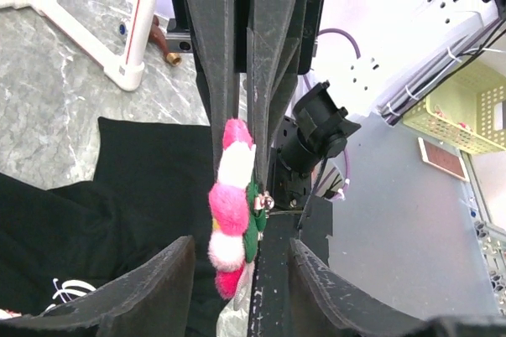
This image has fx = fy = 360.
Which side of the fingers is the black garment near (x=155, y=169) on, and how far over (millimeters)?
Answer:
Approximately 129 mm to the left.
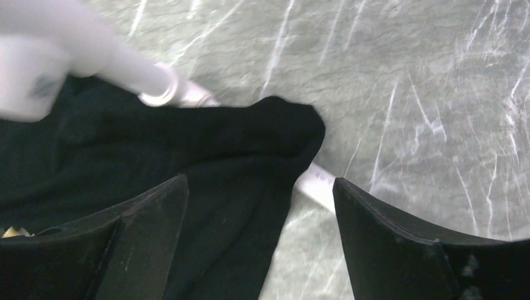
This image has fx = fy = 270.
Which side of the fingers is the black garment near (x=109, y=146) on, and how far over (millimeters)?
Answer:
Approximately 149 mm to the left.
